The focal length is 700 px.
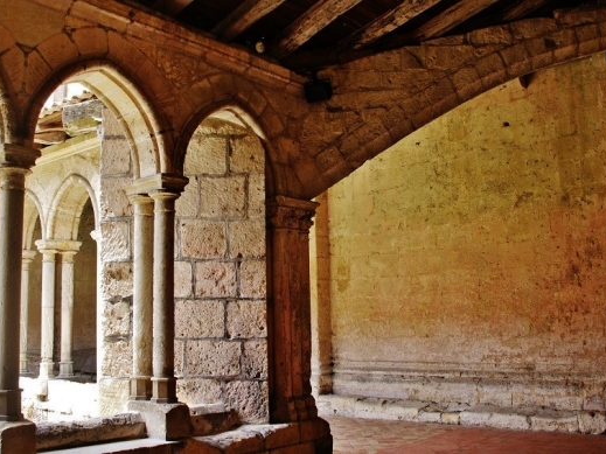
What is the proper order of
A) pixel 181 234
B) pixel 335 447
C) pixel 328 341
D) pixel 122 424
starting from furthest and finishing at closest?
pixel 328 341 > pixel 335 447 > pixel 181 234 > pixel 122 424

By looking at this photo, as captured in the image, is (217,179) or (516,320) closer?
(217,179)

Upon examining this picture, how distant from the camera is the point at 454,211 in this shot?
699 cm

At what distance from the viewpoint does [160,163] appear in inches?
157

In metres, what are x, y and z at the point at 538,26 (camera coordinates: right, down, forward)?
(1.49, -1.27, 4.39)

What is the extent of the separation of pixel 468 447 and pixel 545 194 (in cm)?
251

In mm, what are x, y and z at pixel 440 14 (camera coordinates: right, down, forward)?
(889, -1371, 4484)

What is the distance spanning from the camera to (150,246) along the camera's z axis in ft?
13.3

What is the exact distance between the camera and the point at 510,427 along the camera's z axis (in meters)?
6.02

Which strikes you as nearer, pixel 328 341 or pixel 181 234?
pixel 181 234

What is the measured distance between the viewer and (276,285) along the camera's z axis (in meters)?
4.54

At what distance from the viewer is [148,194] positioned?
13.3 ft

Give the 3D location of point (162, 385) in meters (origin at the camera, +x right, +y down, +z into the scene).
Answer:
(-0.77, 0.88, 3.86)

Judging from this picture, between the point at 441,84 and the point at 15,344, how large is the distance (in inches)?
120

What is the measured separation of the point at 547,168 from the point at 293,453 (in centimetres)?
367

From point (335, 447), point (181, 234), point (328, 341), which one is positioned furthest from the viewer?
point (328, 341)

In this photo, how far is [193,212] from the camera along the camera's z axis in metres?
4.52

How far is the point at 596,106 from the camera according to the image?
619 centimetres

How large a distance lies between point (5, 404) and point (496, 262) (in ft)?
15.6

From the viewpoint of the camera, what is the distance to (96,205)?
7129 millimetres

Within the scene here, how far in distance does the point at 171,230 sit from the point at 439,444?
283 centimetres

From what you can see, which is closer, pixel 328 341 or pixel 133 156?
pixel 133 156

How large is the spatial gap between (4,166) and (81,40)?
2.55ft
